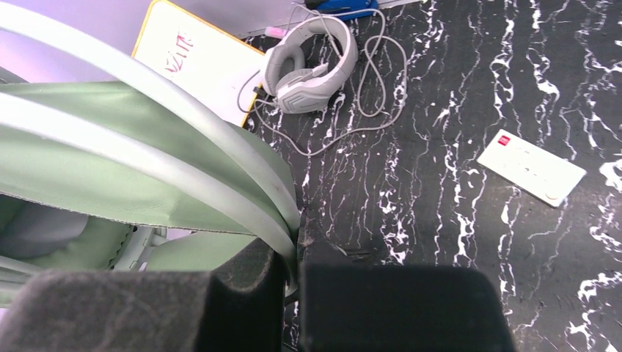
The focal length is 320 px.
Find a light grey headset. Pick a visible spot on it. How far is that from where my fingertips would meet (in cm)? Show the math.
Where the fingertips would meet: at (294, 217), depth ~ 14.9 cm
Light grey headset: at (303, 87), depth ~ 60.3 cm
Ahead = object depth - fingertip depth = 60.3 - 14.9 = 45.4 cm
Right of the fingertips ~ -0.8 cm
Down from the fingertips ~ -19.1 cm
Straight-line distance = sqrt(ahead**2 + right**2 + down**2) = sqrt(45.4**2 + (-0.8)**2 + (-19.1)**2) = 49.3 cm
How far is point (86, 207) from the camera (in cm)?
9.1
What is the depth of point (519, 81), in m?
0.468
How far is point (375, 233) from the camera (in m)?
0.573
